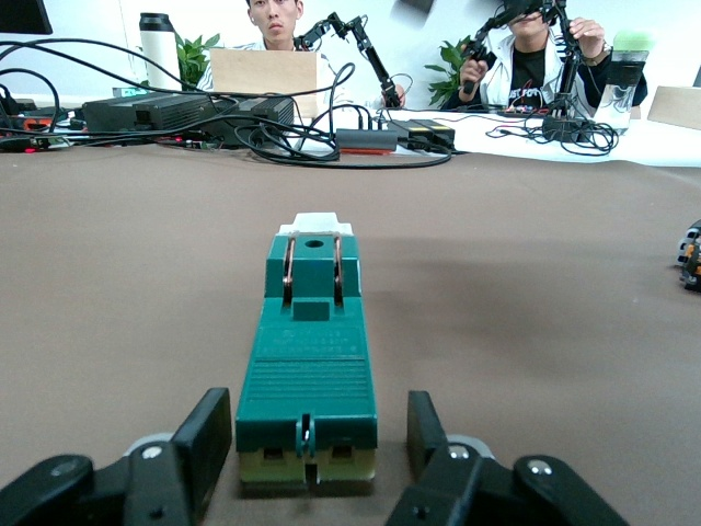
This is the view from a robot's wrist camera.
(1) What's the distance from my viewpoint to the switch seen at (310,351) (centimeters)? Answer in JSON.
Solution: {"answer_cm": 15.6}
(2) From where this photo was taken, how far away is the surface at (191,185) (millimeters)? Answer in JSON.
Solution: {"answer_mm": 447}
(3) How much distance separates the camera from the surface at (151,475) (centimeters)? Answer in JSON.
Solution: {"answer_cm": 10.1}
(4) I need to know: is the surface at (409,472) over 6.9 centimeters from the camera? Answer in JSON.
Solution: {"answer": true}
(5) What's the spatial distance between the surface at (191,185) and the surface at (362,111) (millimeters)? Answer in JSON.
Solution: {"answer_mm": 363}
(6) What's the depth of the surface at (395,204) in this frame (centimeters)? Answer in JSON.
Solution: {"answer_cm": 41.2}
